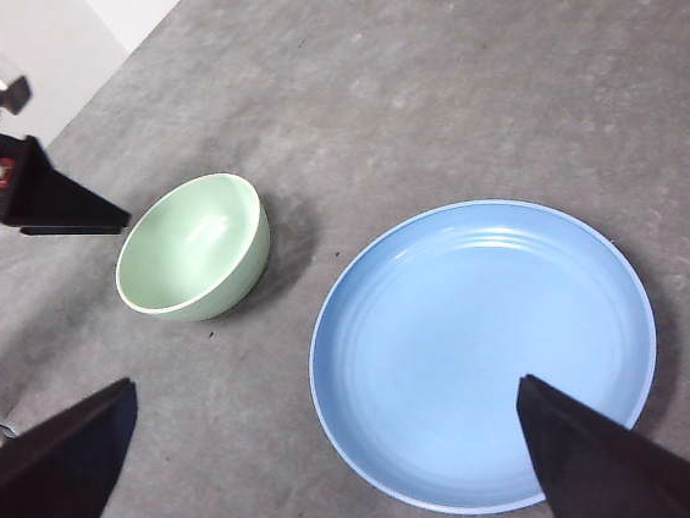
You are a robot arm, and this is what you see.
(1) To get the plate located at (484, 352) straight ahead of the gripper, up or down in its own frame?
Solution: down
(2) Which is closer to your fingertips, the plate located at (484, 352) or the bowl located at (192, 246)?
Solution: the plate
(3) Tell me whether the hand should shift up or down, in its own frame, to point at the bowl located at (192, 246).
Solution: down
